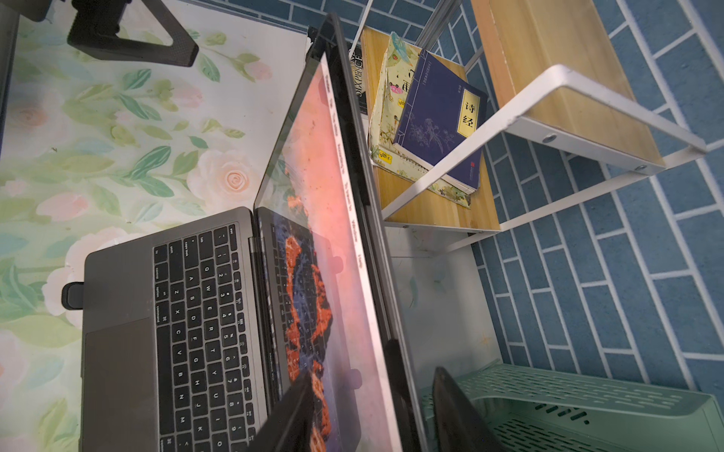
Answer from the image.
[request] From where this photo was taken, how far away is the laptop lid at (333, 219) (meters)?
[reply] Roughly 0.119 meters
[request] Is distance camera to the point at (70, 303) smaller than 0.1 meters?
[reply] No
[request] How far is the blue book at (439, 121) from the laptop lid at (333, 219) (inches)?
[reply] Roughly 12.3 inches
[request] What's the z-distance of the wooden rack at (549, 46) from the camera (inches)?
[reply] Roughly 8.2 inches
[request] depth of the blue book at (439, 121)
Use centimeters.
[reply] Roughly 36.8 centimeters
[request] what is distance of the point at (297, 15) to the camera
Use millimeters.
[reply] Roughly 548 millimeters
